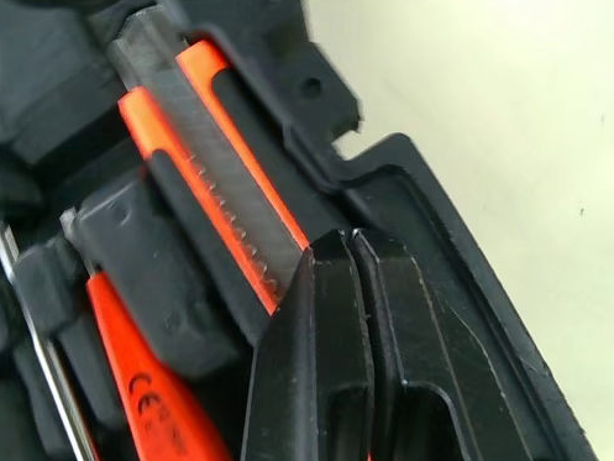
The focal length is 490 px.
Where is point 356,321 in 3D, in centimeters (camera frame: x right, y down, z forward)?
(0.7, 1.3, 6.8)

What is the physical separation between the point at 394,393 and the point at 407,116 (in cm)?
8.6

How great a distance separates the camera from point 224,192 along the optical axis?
4.25 inches

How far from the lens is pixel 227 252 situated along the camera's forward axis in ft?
0.35

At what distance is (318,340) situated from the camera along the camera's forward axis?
0.06 m

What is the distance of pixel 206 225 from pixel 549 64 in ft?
0.31

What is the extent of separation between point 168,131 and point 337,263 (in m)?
0.05

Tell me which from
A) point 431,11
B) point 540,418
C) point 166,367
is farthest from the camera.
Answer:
point 431,11

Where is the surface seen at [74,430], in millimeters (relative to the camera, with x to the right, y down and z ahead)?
(-54, 47, 113)

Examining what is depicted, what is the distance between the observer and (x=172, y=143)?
11.1 cm

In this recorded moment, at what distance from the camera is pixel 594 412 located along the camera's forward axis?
0.11 metres

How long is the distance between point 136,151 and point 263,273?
0.175 feet

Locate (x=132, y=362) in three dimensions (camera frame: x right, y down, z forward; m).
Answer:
(-0.039, 0.030, 0.111)

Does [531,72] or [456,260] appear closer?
[456,260]

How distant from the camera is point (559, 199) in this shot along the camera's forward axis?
0.389 feet

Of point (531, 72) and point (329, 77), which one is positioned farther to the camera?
point (531, 72)

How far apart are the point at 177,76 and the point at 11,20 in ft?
0.18

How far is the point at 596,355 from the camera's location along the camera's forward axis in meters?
0.11

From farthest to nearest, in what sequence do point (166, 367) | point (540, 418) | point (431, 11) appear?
1. point (431, 11)
2. point (166, 367)
3. point (540, 418)

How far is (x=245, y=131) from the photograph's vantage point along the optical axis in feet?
0.35

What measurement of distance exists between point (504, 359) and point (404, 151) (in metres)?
0.04

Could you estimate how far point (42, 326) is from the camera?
0.378 feet
